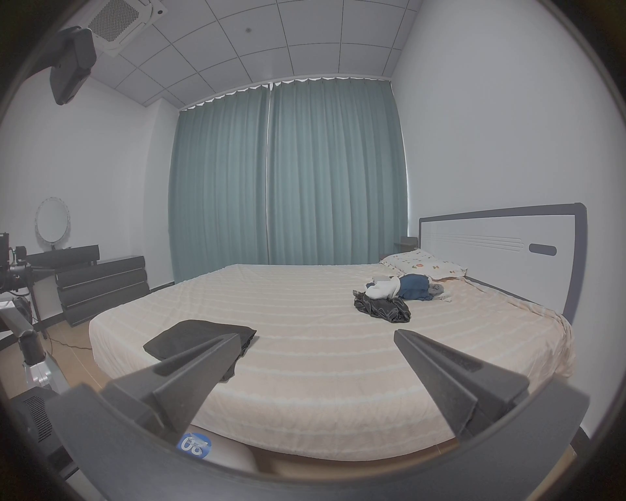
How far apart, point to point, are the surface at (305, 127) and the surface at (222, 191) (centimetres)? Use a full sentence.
The real-world distance between the surface at (305, 127) and the surface at (222, 191) is approximately 133.6 cm.

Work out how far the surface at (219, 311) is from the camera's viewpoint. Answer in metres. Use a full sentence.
Seen from the camera, the surface at (219, 311) lies at a depth of 0.657 m.

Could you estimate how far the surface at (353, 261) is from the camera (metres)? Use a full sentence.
In this image, the depth of the surface at (353, 261) is roughly 1.967 m.

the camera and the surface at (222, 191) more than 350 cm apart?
No.

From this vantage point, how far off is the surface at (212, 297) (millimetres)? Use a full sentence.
The surface at (212, 297) is at a depth of 814 mm.

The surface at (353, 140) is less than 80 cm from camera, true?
No.

